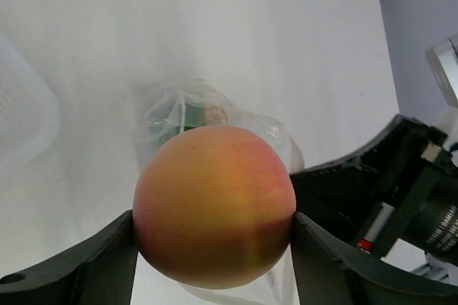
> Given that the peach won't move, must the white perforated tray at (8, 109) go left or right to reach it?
right
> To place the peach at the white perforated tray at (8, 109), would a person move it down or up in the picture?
up
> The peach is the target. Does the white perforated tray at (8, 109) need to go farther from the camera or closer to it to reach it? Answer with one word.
closer
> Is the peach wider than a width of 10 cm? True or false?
false
